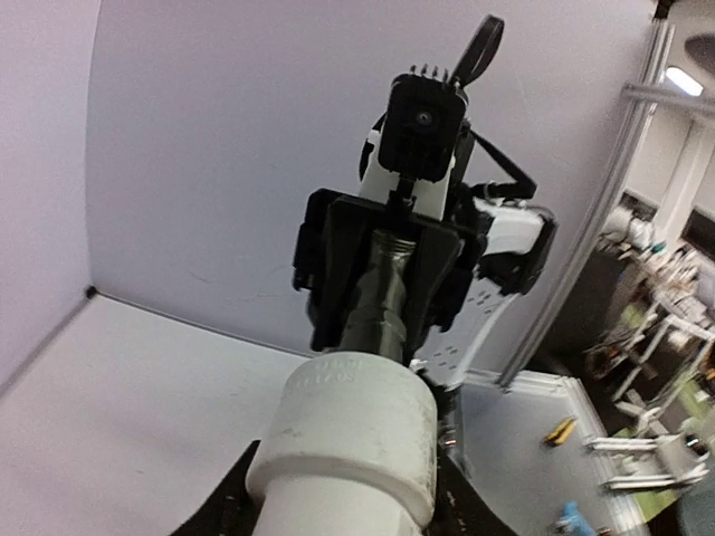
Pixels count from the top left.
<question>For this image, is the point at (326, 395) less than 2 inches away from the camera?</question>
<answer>no</answer>
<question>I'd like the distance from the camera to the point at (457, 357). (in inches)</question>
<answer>That's 22.7 inches.</answer>
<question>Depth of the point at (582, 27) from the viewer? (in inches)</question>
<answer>About 19.7 inches from the camera.</answer>
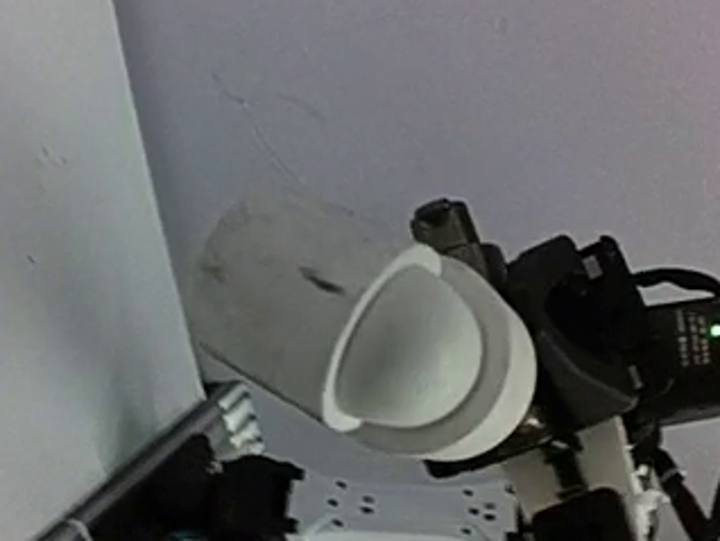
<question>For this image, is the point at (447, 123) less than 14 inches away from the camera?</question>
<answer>no</answer>
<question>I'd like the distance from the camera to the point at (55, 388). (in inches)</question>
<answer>That's 24.1 inches.</answer>
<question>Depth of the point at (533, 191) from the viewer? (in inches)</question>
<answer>About 27.9 inches from the camera.</answer>
